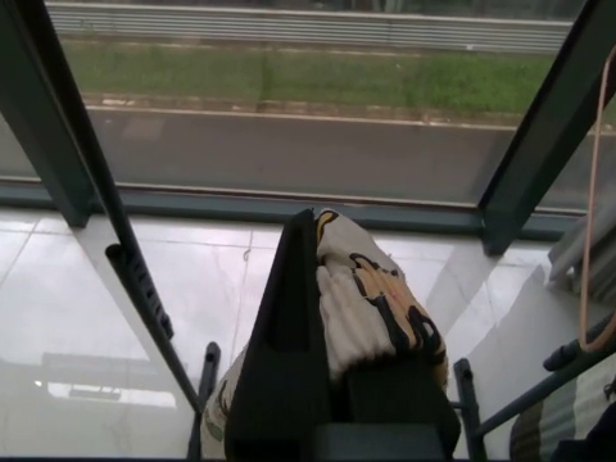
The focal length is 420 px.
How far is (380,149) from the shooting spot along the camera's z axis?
1398 millimetres

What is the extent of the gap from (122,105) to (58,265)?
59.4 cm

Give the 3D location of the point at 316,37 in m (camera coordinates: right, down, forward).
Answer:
(0.020, -0.517, 1.118)

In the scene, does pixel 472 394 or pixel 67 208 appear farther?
pixel 67 208

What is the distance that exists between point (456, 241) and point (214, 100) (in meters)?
0.976

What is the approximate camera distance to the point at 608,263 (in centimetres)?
132.0

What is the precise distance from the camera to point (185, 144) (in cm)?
139.6

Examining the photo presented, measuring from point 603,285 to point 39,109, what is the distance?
1841 mm

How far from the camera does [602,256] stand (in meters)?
1.318

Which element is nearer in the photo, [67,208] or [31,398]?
[31,398]

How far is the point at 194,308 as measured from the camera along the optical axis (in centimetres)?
131.6

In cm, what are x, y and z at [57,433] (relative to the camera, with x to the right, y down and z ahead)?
(-67.3, 54.3, 106.0)

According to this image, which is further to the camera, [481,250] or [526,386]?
[481,250]

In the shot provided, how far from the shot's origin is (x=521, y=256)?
60.42 inches

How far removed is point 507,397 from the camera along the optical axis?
3.979ft

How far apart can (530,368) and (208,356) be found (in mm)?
951

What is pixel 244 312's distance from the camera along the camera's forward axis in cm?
132.1

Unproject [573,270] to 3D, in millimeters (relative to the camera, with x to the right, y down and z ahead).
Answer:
(904, 135, 1485)

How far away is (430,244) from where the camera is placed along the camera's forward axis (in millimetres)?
1535

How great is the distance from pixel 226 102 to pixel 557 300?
125.4 cm

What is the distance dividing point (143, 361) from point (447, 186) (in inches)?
45.90
